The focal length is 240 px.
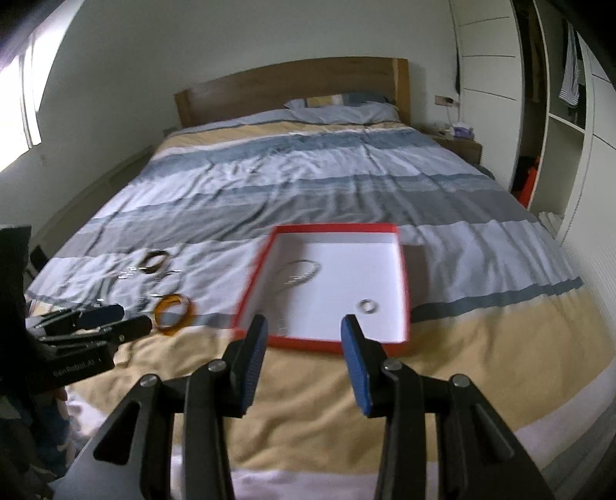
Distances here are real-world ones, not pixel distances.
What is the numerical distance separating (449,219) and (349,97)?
1.414 meters

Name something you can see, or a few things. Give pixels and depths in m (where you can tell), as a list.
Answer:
- dark bangle [154, 260]
- silver ring [369, 306]
- silver chain necklace [300, 271]
- nightstand [462, 144]: 1.261 m
- wooden headboard [293, 89]: 1.402 m
- bed [308, 169]: 0.697 m

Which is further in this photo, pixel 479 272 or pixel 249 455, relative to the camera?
pixel 479 272

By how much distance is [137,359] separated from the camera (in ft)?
0.850

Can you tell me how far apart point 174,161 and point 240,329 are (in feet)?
4.115

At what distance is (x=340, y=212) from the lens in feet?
1.562

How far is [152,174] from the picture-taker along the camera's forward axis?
1.050 meters

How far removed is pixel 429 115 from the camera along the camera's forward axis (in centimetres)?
146.0

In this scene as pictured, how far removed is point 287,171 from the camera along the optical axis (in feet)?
2.346

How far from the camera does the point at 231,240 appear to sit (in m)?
0.456

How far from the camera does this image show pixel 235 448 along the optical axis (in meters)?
0.182

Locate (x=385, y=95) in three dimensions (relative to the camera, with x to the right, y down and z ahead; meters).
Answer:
(0.602, -1.210, 1.365)

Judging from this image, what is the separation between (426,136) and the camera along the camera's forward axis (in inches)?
36.55

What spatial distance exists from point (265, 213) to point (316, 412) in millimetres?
417

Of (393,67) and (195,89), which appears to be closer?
(393,67)

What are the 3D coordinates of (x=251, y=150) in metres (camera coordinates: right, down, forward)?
(-0.245, -0.496, 0.988)

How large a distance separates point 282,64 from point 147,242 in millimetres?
1597

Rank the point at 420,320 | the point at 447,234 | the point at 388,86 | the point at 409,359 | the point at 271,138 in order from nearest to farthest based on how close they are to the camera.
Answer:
1. the point at 409,359
2. the point at 420,320
3. the point at 447,234
4. the point at 271,138
5. the point at 388,86
